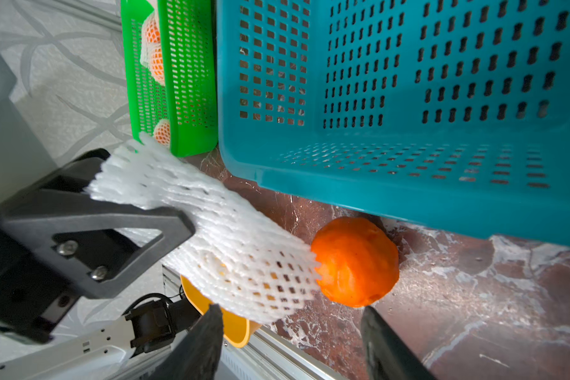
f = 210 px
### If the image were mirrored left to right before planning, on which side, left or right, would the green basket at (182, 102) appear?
right

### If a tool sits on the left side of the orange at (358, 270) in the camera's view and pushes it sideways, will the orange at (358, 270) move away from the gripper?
yes

